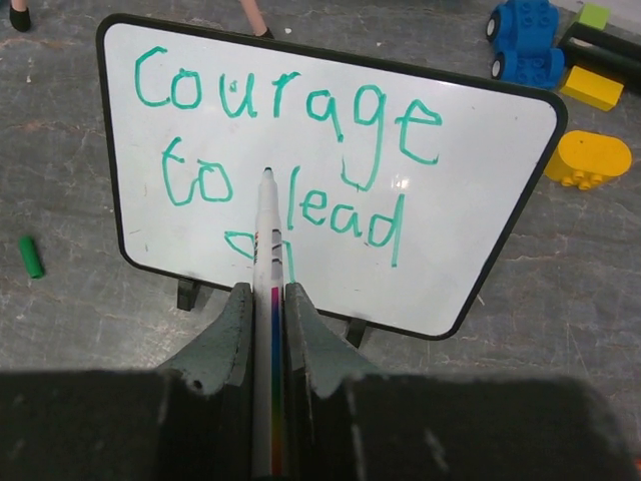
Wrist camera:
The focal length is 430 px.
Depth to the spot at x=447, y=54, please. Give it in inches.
The camera is separated from the spot at x=447, y=54 by 18.4 in.
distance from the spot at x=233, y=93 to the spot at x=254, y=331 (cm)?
The 3D distance between the spot at x=233, y=93 and the spot at x=254, y=331 comes to 21.3 cm.
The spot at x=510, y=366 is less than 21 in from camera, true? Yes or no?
Yes.
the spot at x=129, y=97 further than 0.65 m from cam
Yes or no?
No.
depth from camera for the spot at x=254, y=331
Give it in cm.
The spot at x=254, y=331 appears at a camera distance of 10.9 cm.
